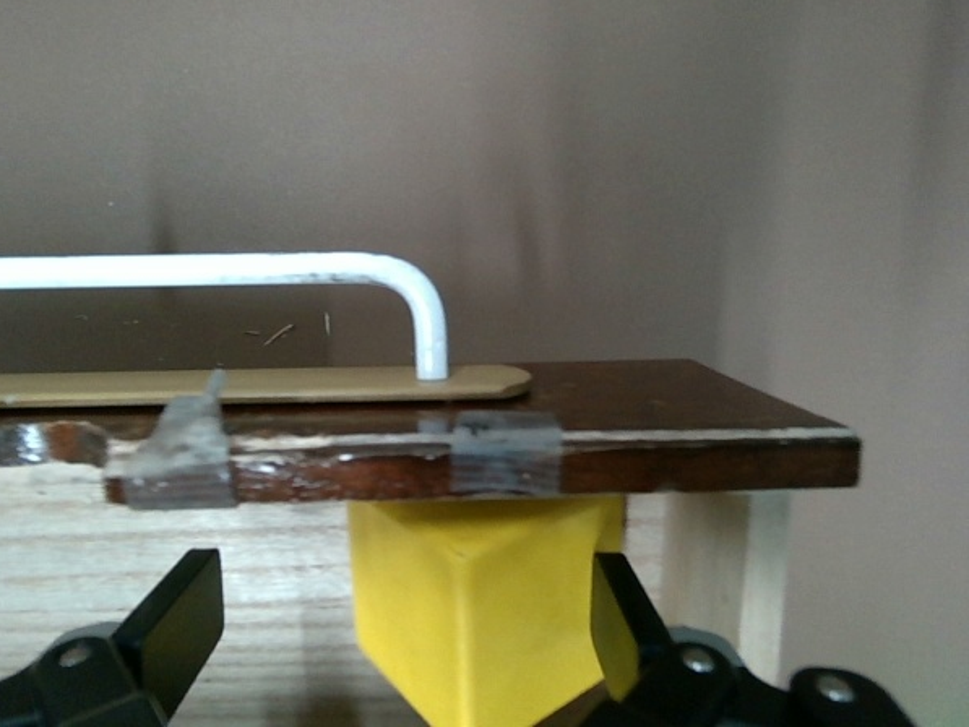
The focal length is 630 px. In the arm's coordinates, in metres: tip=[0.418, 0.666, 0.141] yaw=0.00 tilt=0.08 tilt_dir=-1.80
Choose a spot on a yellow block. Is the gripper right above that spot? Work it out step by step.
Yellow block: at (473, 604)
Where the gripper would land: (412, 568)
Error right in the image ≈ 0.015 m
Error up in the image ≈ 0.004 m
Image right, in the arm's axes = (cos(yaw), sin(yaw)) = (cos(0.00), sin(0.00)) = (1.000, 0.000)
Image up, in the arm's axes = (-sin(yaw), cos(yaw)) = (0.000, 1.000)
Move = error right × image right + error up × image up = 0.015 × (1.000, 0.000) + 0.004 × (0.000, 1.000) = (0.015, 0.004) m
Target = tip + move = (0.418, 0.666) + (0.015, 0.004) = (0.433, 0.670) m
Distance to move = √(0.015² + 0.004²) = 0.016 m
Lined up (within 0.02 m)? 0.016 < 0.02, so yes
